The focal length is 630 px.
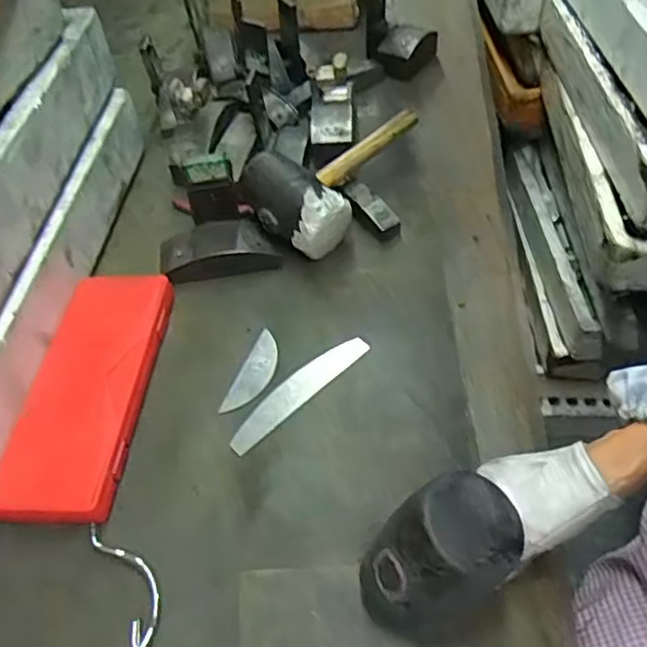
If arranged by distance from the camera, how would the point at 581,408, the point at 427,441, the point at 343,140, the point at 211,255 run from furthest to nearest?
the point at 581,408, the point at 343,140, the point at 211,255, the point at 427,441

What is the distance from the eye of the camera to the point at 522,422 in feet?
1.73

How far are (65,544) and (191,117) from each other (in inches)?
20.51

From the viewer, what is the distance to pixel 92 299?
0.62 meters

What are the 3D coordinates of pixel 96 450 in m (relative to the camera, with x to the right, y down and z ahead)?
(-0.192, 0.107, 0.528)

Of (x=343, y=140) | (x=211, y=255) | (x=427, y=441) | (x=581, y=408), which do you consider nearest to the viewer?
(x=427, y=441)

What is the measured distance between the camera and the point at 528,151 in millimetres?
1423

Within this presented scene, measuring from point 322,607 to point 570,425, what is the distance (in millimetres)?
945

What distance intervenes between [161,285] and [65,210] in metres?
0.12

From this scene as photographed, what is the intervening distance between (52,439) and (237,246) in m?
0.26

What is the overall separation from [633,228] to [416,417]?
45.6 cm

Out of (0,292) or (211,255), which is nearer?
(0,292)

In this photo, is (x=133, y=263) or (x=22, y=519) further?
(x=133, y=263)

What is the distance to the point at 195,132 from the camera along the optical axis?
783 mm

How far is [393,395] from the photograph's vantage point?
1.855 feet

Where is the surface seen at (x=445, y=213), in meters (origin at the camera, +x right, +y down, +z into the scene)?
(0.139, -0.125, 0.716)

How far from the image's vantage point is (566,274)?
1140 mm

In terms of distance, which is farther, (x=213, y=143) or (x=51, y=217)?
(x=213, y=143)

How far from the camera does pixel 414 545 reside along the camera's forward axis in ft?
1.19

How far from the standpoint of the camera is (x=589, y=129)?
35.99 inches

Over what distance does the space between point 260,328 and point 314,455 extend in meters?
0.15

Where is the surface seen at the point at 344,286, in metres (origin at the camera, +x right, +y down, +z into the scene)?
(0.022, -0.039, 0.660)

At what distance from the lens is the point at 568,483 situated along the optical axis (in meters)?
0.41
